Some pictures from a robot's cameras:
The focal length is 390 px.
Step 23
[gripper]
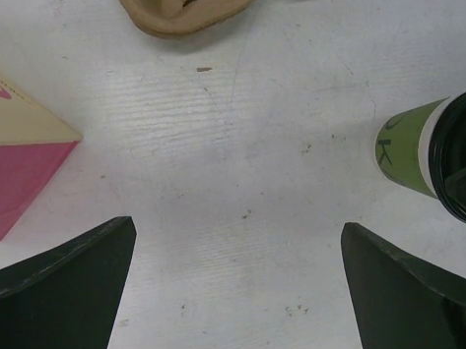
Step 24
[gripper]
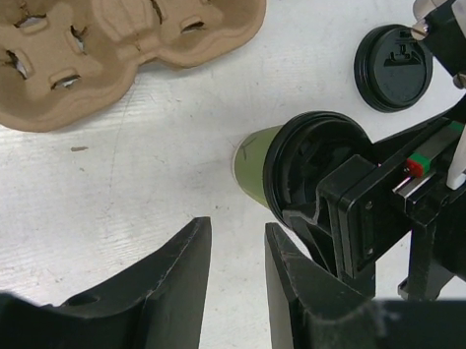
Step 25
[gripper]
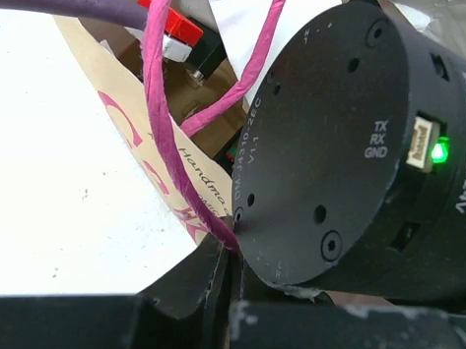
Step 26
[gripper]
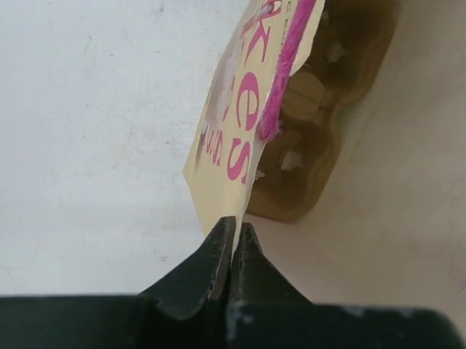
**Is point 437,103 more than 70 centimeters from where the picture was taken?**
no

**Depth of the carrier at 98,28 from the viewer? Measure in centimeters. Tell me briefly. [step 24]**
It's roughly 26 centimeters from the lens.

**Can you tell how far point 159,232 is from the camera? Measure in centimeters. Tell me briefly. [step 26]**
I'd say 44 centimeters.

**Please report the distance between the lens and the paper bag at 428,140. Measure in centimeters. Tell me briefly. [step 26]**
It's 35 centimeters away.

